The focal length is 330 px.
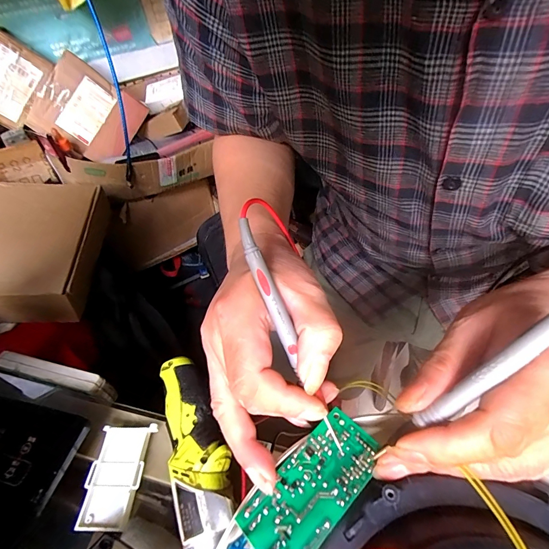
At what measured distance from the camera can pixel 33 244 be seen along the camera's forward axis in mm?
577

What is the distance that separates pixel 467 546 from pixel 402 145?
0.255m

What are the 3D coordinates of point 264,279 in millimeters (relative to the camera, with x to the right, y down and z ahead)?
(-6, 3, 200)

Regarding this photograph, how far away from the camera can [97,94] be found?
73.7cm

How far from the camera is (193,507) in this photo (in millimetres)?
273

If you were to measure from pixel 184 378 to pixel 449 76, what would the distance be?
344 millimetres

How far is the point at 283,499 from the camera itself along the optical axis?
0.177 m

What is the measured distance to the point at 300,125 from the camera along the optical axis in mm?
306

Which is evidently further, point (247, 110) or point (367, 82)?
point (247, 110)

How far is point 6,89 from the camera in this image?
67.7 cm

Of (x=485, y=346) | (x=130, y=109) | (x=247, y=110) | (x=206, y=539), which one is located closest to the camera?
(x=485, y=346)

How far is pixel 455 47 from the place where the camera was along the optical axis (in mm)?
192

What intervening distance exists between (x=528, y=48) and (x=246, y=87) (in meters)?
0.220

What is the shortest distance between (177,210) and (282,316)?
0.794 meters

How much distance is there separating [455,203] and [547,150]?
0.212 feet

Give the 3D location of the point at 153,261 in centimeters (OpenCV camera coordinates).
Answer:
(-35.9, -3.9, 97.1)

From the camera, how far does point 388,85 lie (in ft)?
0.765

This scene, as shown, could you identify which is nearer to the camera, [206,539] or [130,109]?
[206,539]

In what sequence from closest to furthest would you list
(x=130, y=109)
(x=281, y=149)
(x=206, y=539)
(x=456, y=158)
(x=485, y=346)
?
(x=485, y=346) → (x=456, y=158) → (x=206, y=539) → (x=281, y=149) → (x=130, y=109)

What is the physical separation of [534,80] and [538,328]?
5.52 inches

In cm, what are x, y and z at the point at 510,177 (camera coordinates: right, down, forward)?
(16.8, -6.9, 23.2)

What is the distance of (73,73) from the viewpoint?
2.343ft

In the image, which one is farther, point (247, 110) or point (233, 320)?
point (247, 110)
